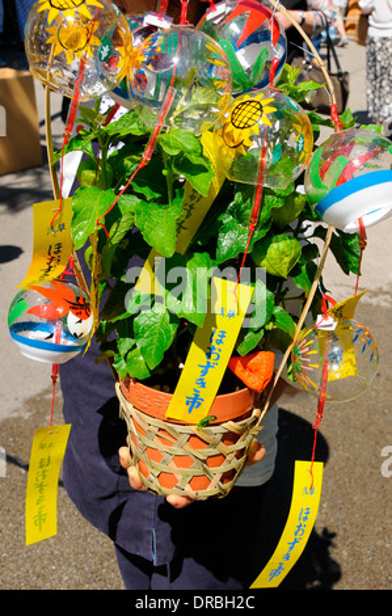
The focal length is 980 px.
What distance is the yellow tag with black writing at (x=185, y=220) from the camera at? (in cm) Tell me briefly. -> About 116.5 cm from the camera.
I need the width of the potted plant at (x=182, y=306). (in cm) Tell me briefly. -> 32.4 cm
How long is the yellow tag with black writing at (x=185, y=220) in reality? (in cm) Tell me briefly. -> Probably 20.1 cm.
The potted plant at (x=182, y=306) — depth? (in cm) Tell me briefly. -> The depth is 114.7 cm.
